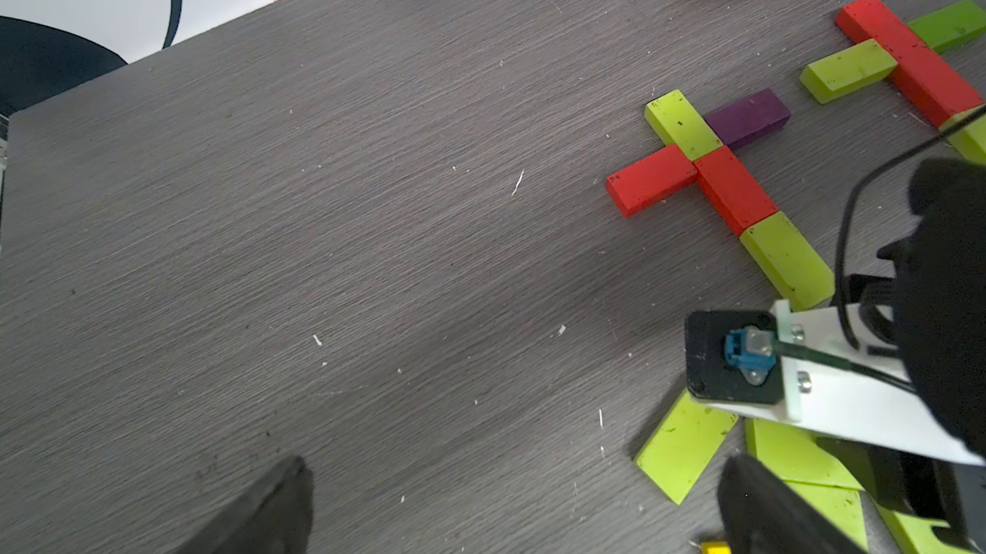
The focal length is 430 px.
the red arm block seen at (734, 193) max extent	5.7 cm
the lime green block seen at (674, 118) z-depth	33.4 cm
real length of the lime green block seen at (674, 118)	5.7 cm
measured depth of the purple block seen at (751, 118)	32.7 cm
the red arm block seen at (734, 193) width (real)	3.3 cm
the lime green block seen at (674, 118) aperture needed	3.5 cm
